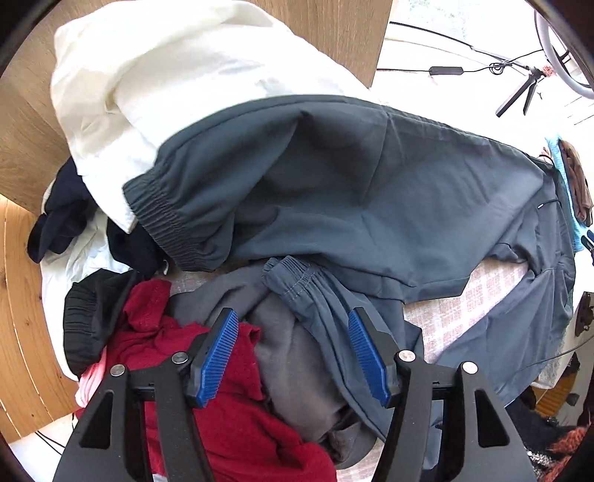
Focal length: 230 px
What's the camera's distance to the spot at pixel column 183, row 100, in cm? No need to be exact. 10
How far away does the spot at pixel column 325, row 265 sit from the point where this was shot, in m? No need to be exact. 0.16
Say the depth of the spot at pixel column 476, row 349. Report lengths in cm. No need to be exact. 20
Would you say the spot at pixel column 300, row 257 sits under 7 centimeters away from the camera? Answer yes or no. no
